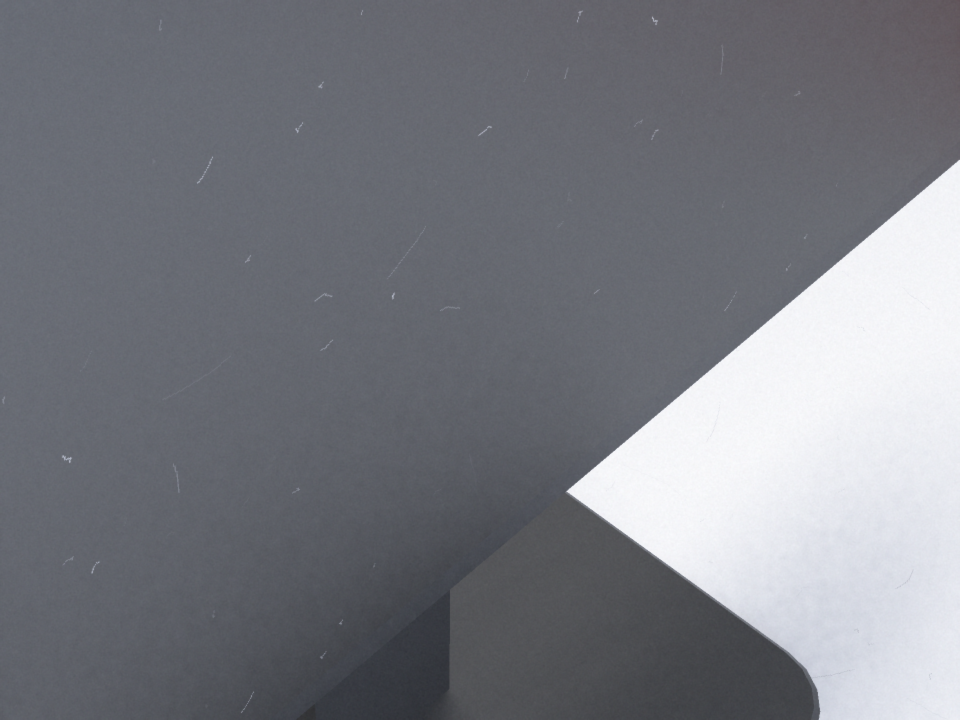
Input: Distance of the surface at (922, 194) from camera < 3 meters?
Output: Yes
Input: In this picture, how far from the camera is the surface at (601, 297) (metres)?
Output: 0.821 meters
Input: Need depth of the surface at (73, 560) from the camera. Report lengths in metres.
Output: 0.688 meters
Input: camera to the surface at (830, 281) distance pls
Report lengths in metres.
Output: 1.036 meters
